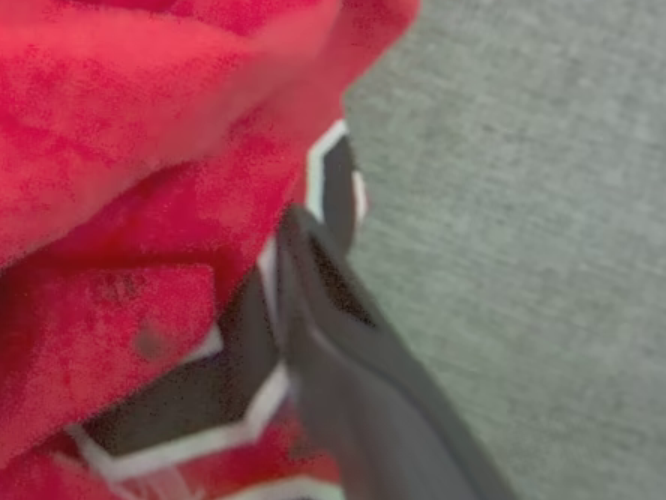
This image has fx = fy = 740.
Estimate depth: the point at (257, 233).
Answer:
around 0.096 m
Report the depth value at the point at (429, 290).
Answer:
around 0.127 m
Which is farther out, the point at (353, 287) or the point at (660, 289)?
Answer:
the point at (660, 289)
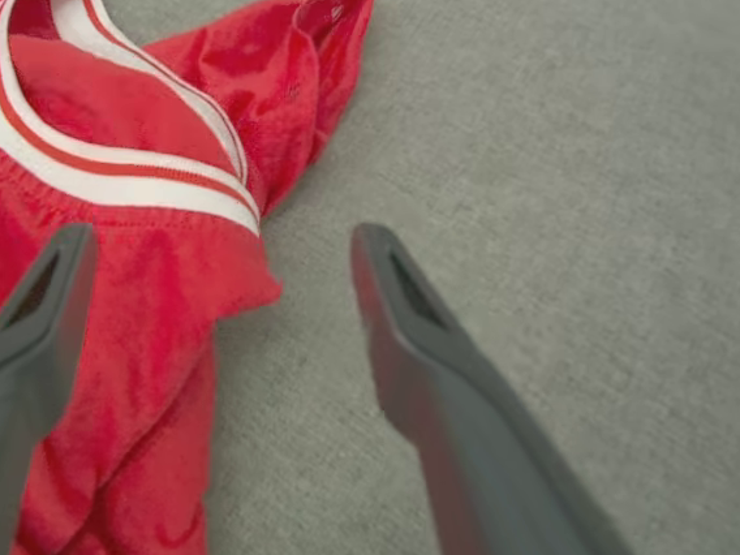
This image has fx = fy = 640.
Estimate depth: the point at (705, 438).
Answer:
around 0.212 m
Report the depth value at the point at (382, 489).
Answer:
around 0.189 m
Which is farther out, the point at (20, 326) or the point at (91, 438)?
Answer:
the point at (91, 438)
